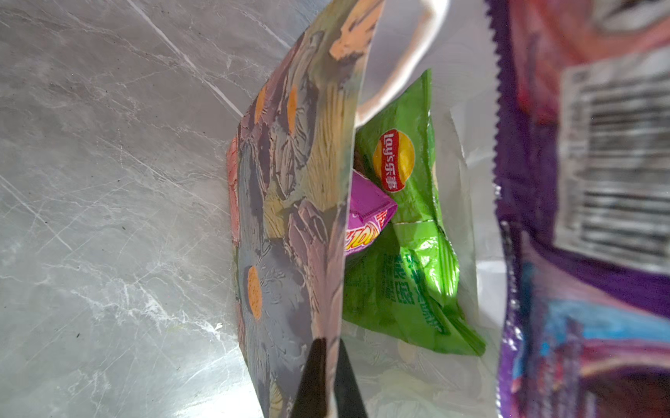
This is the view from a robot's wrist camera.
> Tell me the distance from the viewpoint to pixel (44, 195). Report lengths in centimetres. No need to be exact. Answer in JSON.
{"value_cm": 24}
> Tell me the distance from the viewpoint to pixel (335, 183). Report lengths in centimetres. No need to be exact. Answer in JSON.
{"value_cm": 8}
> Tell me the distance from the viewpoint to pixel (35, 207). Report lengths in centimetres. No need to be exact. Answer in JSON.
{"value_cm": 24}
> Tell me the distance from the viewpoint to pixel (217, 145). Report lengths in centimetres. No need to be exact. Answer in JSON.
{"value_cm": 32}
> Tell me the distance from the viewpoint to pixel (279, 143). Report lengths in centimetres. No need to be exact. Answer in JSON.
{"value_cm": 12}
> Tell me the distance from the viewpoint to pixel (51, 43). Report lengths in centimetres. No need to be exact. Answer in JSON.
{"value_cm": 26}
